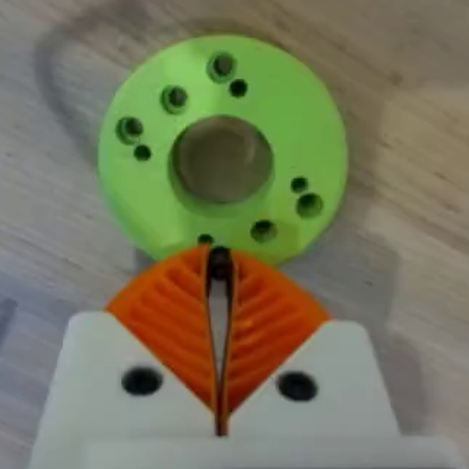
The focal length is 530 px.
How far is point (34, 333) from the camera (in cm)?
23.9
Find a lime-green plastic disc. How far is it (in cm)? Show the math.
Pixel: (221, 82)
Opposite edges: (100, 143), (346, 152)
Size in pixels = √((346 − 100)² + (152 − 143)²) = 246 px
True size ≈ 8.8 cm
Depth = focal length × true size ÷ size in pixels = 530 × 8.8 ÷ 246 = 19.0 cm
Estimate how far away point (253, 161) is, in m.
0.204
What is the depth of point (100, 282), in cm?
22.9
